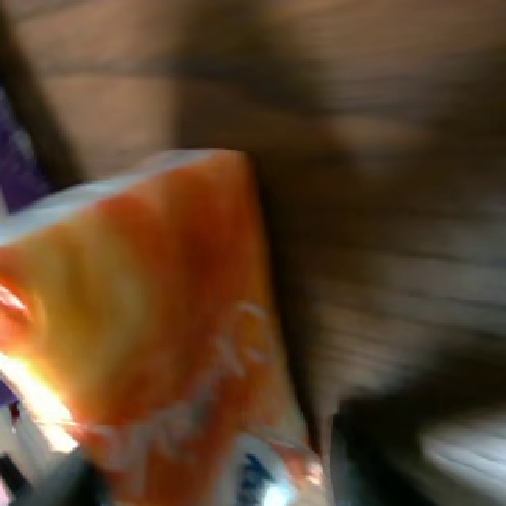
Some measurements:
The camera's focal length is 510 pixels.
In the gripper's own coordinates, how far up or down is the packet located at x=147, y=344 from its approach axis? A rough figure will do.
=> That's 31 mm up, gripper frame.
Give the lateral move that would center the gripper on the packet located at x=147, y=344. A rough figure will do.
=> 8 mm left, more or less.
